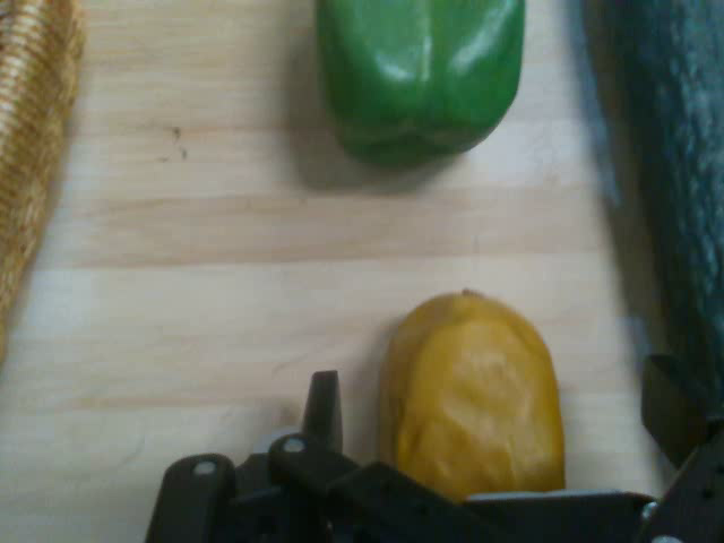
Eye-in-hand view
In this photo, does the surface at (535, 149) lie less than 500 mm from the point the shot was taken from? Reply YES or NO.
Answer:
YES
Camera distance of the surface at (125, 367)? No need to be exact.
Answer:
about 216 mm
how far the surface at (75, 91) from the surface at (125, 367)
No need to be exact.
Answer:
about 92 mm
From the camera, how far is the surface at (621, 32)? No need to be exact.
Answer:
about 219 mm
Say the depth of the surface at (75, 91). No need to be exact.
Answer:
about 226 mm
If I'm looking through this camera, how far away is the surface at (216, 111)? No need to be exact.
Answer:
about 232 mm
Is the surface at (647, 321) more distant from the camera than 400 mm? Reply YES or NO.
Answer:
NO
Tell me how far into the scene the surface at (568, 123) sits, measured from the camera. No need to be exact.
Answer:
about 231 mm
